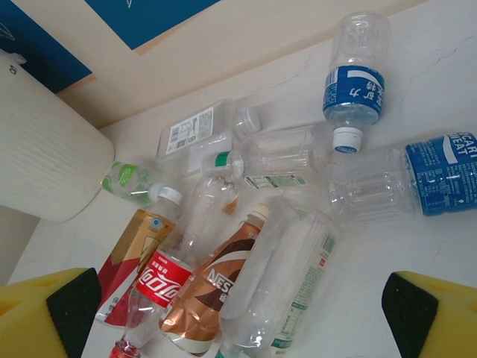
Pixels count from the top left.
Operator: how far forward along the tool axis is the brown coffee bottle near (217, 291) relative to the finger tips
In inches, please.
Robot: 5.2 in.
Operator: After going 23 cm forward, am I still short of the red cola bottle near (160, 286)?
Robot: No.
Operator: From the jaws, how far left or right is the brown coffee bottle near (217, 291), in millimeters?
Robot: 22 mm left.
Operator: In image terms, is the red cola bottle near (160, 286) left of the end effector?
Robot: Yes.
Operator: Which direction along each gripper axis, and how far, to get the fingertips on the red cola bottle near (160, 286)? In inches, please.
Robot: 3.3 in left, 6.8 in down, 6.2 in forward.
